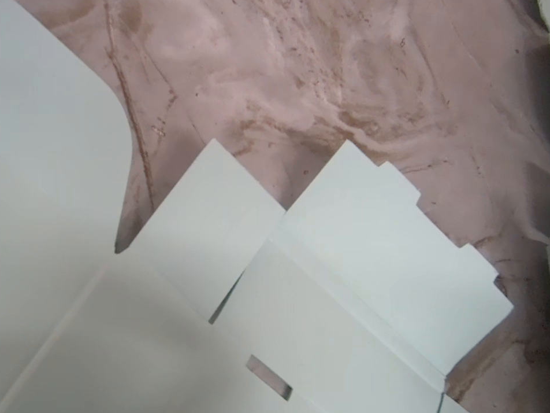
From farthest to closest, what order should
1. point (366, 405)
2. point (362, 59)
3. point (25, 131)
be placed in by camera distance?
point (362, 59) → point (366, 405) → point (25, 131)

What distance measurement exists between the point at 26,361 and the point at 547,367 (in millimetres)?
245

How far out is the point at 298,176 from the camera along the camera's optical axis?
17.4 centimetres

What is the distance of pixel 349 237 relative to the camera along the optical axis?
170 mm

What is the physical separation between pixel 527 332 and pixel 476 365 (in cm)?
4.3

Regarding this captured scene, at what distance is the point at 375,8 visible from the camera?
236mm

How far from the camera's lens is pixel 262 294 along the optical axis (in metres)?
0.147

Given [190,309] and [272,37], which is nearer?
[190,309]

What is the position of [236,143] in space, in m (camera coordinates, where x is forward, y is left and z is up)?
(0.160, 0.017, 0.022)

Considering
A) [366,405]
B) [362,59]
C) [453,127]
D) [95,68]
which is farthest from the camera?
[453,127]

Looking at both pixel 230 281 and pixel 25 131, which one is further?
pixel 230 281

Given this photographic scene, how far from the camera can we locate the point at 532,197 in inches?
10.46

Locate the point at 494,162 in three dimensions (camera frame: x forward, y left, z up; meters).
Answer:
(0.255, -0.109, 0.018)

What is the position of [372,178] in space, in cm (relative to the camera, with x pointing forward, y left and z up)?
(17.4, -3.5, 0.9)

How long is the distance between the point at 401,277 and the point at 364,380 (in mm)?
42

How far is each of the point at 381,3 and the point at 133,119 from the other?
15.6cm

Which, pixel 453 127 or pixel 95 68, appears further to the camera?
pixel 453 127

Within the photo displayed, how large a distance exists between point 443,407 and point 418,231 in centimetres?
7.1

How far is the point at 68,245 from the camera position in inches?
4.34

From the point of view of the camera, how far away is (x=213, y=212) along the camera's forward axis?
0.443 ft

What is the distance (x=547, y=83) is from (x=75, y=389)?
0.322 metres

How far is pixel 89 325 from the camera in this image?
10.7 cm

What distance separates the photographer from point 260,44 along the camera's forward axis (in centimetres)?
18.4
